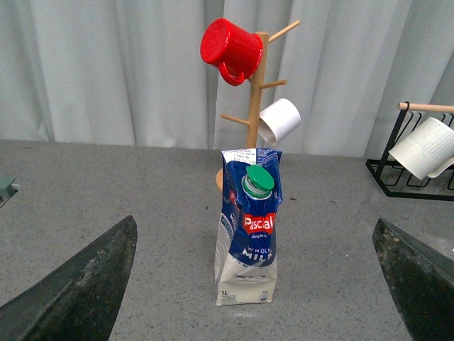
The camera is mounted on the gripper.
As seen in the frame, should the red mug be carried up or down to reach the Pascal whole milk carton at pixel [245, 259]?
Down.

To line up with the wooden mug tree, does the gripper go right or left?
Right.

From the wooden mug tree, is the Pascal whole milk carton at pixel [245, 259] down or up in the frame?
Down.

